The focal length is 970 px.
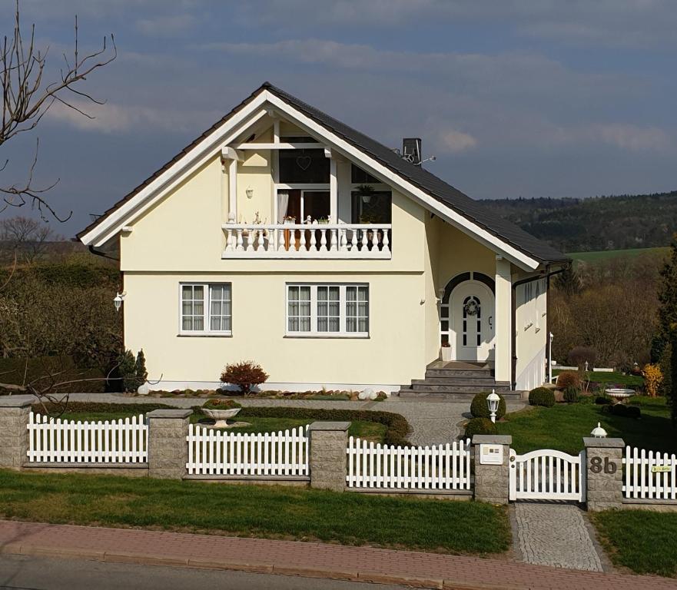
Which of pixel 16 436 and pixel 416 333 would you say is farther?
pixel 416 333

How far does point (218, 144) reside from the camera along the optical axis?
78.6 ft

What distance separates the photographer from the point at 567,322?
45625 millimetres

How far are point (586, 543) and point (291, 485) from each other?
4388 mm

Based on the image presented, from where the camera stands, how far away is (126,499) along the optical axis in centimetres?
1348

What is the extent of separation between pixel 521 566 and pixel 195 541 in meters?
3.92

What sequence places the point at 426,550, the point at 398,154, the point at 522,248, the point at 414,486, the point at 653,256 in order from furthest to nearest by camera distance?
the point at 653,256
the point at 398,154
the point at 522,248
the point at 414,486
the point at 426,550

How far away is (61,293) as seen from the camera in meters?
31.4

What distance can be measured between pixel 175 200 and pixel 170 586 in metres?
15.0

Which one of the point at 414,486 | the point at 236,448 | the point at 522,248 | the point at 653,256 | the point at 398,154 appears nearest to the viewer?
the point at 414,486

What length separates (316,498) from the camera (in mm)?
13531

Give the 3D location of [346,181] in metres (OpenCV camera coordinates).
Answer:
(0.20, -2.91, 24.94)

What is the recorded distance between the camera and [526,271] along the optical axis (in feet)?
82.3

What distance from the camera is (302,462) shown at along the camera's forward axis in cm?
1442

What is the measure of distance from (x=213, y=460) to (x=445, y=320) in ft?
40.4

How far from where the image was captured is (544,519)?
13.0m

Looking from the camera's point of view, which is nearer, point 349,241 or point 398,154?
point 349,241

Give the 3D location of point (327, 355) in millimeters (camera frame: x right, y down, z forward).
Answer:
(-266, 1494, 24047)

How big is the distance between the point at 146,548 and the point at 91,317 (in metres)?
19.4

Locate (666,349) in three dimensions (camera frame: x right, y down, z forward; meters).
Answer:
(9.59, 1.61, 28.38)

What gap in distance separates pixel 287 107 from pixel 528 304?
9.38 meters

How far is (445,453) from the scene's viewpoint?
13820 mm
